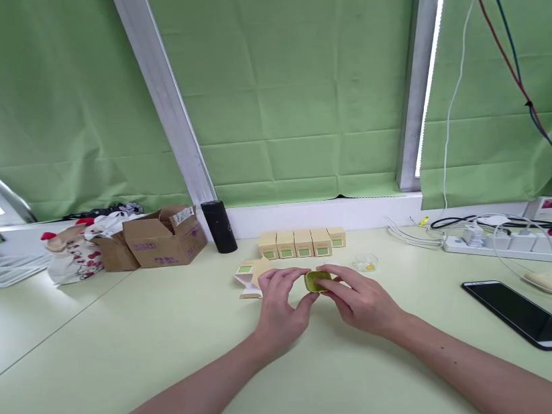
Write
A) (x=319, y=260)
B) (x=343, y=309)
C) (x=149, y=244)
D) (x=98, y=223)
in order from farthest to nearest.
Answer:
(x=98, y=223) > (x=149, y=244) > (x=319, y=260) > (x=343, y=309)

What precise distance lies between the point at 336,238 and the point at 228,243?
0.35 m

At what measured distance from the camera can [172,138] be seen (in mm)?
736

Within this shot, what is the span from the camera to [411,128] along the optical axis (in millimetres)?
673

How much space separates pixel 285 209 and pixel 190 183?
0.37m

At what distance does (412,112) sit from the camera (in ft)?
2.13

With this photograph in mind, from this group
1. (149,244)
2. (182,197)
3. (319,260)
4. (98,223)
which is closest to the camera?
(319,260)

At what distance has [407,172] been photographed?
0.75 meters

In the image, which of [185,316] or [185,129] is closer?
[185,316]

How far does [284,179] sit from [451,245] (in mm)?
597

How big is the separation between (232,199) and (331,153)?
1.459ft

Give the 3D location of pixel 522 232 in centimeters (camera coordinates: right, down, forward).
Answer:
(59.3, 8.0, 46.9)

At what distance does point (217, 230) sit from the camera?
68.3cm

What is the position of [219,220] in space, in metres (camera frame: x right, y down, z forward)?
(-0.173, 0.056, 0.674)

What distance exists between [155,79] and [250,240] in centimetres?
70.4

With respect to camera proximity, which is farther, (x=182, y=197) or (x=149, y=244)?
(x=182, y=197)

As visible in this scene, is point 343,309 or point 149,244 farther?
point 149,244

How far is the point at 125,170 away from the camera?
0.84m

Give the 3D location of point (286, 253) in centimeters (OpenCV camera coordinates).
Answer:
(3.3, 18.2, 62.8)

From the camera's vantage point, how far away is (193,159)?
0.76m

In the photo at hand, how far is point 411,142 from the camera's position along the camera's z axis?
696 mm

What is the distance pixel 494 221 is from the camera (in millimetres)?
687

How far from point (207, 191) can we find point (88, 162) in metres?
0.45
